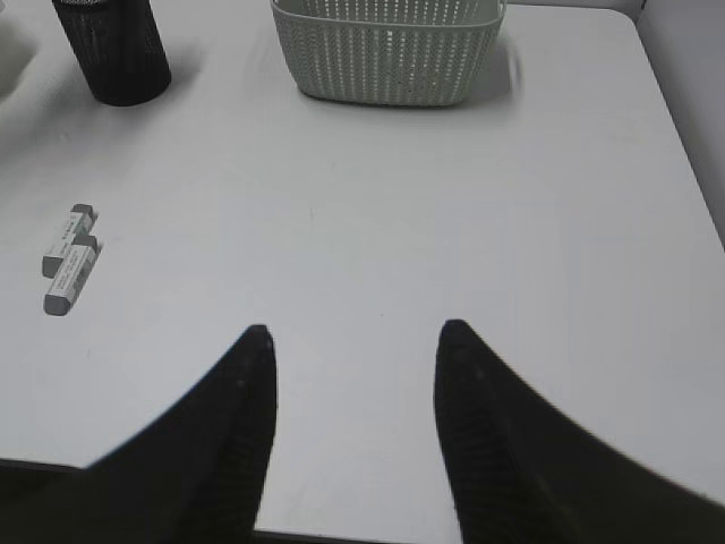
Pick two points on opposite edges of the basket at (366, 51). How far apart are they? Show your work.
True span ≈ 18.3 cm
Edge pixels: (283, 53), (487, 53)
Apparent span = 487 - 283 = 204 px
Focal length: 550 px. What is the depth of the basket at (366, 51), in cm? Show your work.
Distance from the camera = focal length × true span / apparent span = 550 × 18.3 / 204 = 49.3 cm
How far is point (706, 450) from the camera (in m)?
0.336
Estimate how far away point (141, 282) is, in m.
0.406
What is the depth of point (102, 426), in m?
0.342
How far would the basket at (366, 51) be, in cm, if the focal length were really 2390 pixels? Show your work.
Distance from the camera = focal length × true span / apparent span = 2390 × 18.3 / 204 = 214.4 cm
